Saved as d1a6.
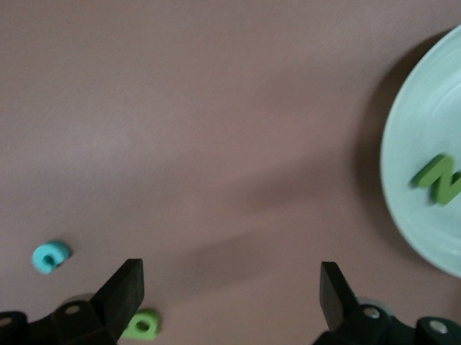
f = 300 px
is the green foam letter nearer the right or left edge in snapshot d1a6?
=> right
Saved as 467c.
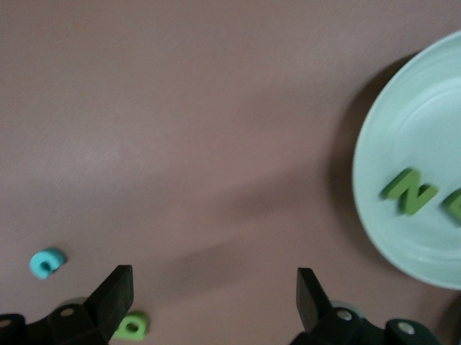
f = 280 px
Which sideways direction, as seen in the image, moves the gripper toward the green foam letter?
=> right
